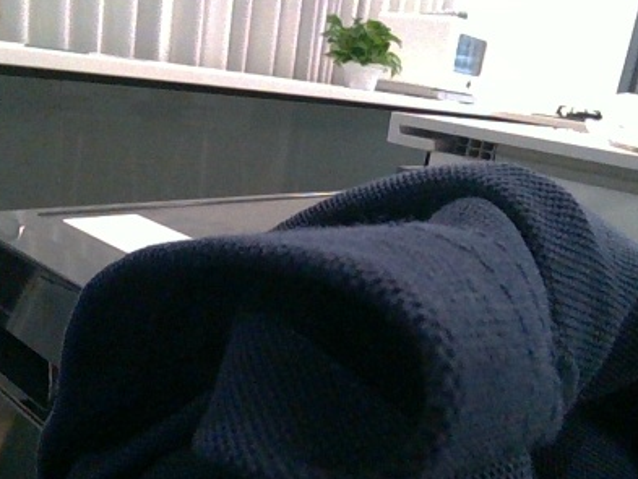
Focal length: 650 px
est. distance the surface at column 632, row 393 to the surface at column 573, row 211: 3.7 centimetres
depth to the surface at column 573, row 211: 7.7 centimetres
lens-to-surface at column 159, row 362 distance: 9.3 centimetres
the surface at column 114, row 327 camera range: 9.0 centimetres
viewer distance to the surface at column 81, row 330: 9.1 centimetres
the surface at column 632, row 393 or the surface at column 70, row 275 farther away: the surface at column 70, row 275
viewer distance to the surface at column 23, row 223: 48.1 centimetres
measured distance the surface at column 23, row 223 to the surface at column 70, row 275: 11.9 centimetres
